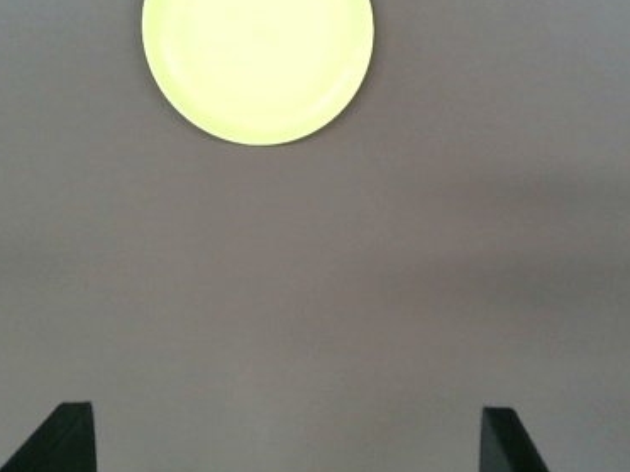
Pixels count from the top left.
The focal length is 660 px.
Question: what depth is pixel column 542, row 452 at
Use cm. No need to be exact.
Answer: 68

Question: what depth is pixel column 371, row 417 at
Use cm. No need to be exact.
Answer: 66

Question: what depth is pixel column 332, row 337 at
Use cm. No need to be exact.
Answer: 63

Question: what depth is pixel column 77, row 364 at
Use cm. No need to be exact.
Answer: 63

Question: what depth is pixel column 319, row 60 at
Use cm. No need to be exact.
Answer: 54

